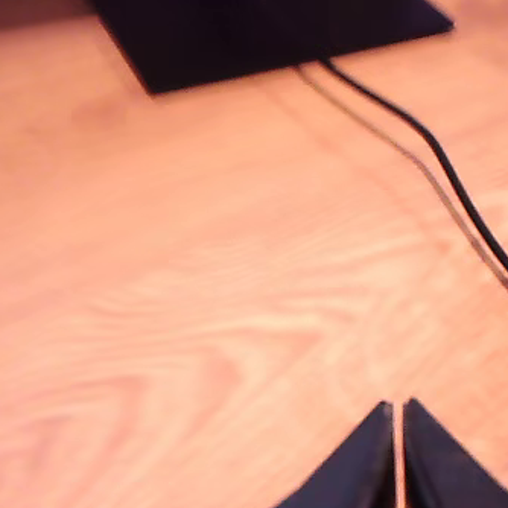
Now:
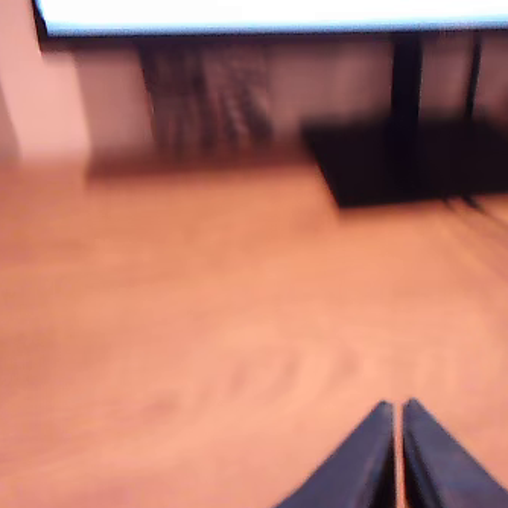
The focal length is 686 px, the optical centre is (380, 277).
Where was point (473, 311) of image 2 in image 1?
[376, 240]
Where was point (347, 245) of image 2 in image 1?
[170, 151]
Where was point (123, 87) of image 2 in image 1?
out of view
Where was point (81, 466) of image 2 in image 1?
out of view
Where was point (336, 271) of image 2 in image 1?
[162, 200]
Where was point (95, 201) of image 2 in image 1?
out of view
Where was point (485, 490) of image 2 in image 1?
on the gripper
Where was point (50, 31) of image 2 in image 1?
out of view
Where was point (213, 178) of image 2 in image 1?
out of view
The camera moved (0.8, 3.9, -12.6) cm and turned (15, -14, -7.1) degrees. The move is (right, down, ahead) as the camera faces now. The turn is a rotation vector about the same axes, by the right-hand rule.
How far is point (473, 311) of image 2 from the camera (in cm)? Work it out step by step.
Same point in image 1: (376, 240)
Lens distortion: small
Corrected for the turn = (376, 240) rotated by (-15, 14, 7.1) degrees = (542, 434)
Shift in y = 434 - 311 = 123 px
Pixels from centre = 434 - 277 = 157 px
Depth = (focal length · move down - pixels from centre · move ahead) / shift = (686 · 3.9 - 157 · (-12.6)) / 123 = (2675.4 - (-1978.2)) / 123 = 4653.6 / 123 = 37.8 cm
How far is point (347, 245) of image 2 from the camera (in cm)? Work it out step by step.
Same point in image 1: (170, 151)
Lens distortion: small
Corrected for the turn = (170, 151) rotated by (-15, 14, 7.1) degrees = (351, 320)
Shift in y = 320 - 245 = 75 px
Pixels from centre = 320 - 277 = 43 px
Depth = (focal length · move down - pixels from centre · move ahead) / shift = (686 · 3.9 - 43 · (-12.6)) / 75 = (2675.4 - (-541.8)) / 75 = 3217.2 / 75 = 42.9 cm
